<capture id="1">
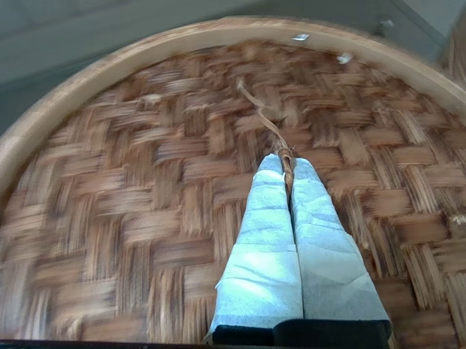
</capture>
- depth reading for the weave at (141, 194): 148mm.
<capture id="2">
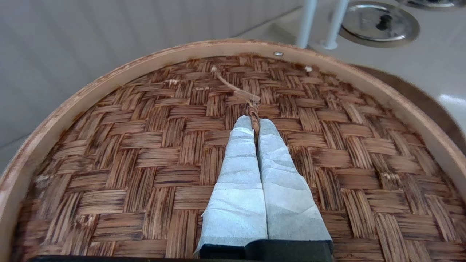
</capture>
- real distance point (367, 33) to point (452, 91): 326mm.
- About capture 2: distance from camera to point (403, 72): 723mm.
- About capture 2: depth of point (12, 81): 370mm.
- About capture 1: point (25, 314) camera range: 130mm.
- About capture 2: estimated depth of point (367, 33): 842mm.
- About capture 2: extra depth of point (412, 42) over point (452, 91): 126mm.
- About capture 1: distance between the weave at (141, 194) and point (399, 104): 143mm.
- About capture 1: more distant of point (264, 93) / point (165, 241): Point (264, 93).
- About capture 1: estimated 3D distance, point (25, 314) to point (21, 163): 74mm.
